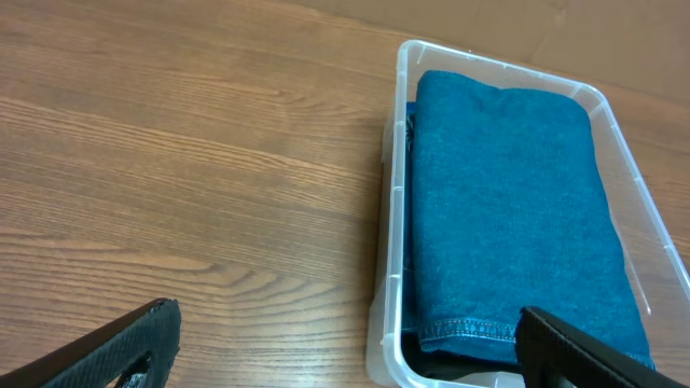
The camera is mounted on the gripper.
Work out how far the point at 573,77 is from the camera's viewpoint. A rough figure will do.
0.74 meters.

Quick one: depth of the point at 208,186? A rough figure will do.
0.42 meters.

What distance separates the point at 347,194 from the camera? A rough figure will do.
0.45 meters.

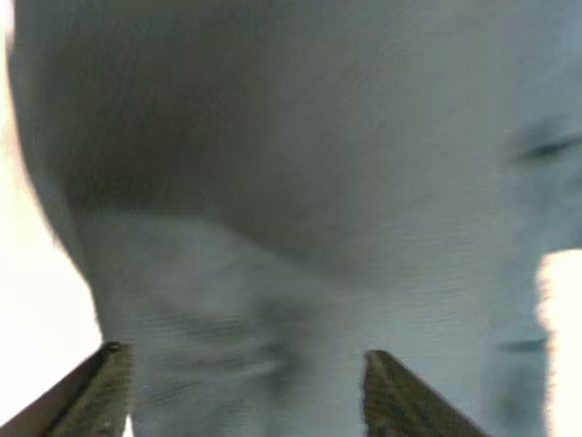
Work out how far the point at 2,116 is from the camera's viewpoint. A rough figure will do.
0.19 meters.

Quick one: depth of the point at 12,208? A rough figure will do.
0.19 meters.

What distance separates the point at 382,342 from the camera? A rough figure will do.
0.24 meters.

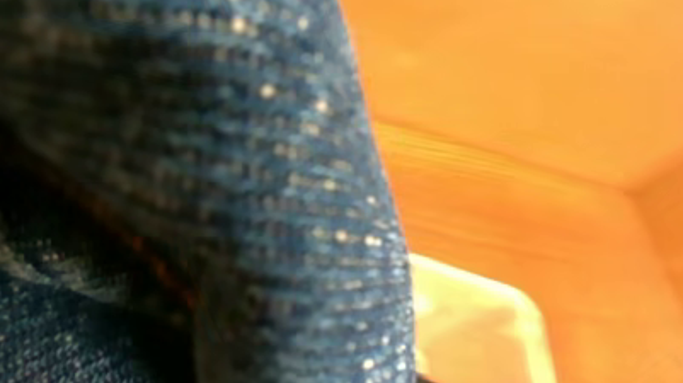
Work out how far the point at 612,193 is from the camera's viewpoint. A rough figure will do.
1.08 meters.

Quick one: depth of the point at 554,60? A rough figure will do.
0.73 meters.

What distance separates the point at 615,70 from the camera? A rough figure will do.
0.77 meters.

